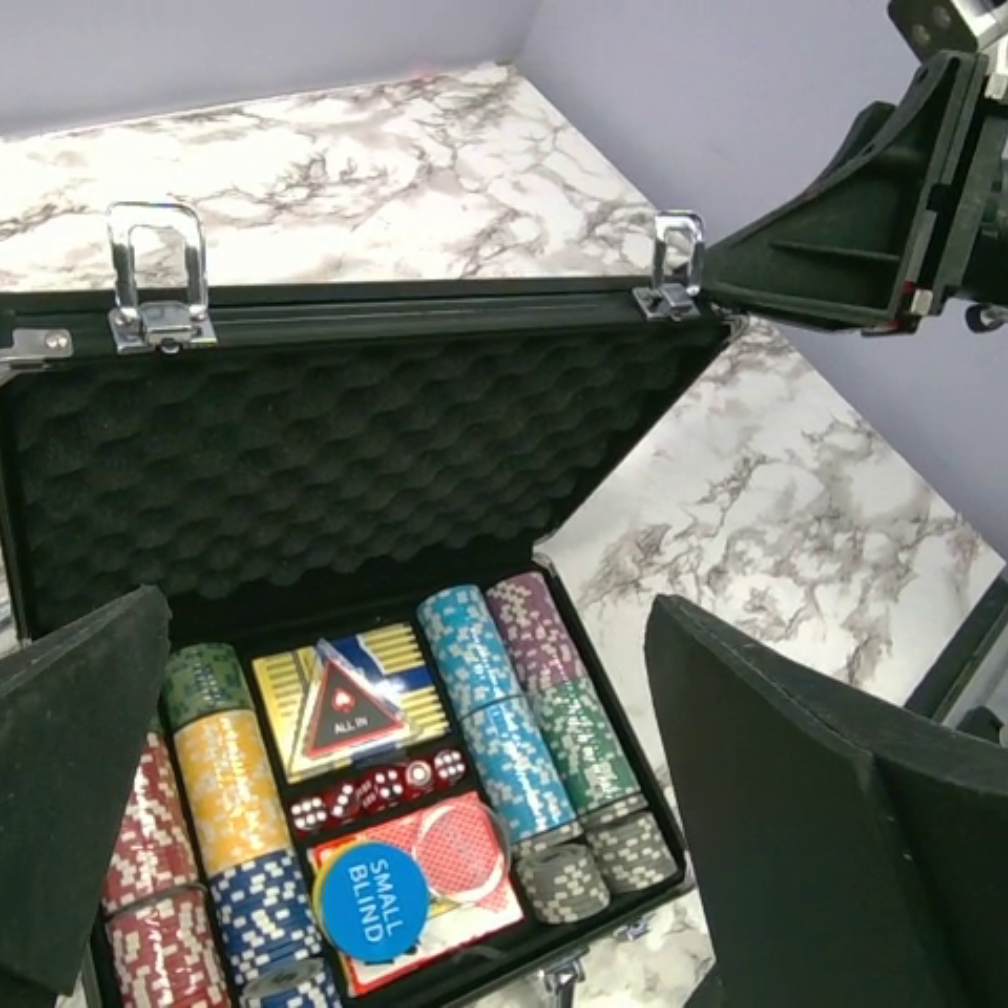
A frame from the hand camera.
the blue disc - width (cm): 5
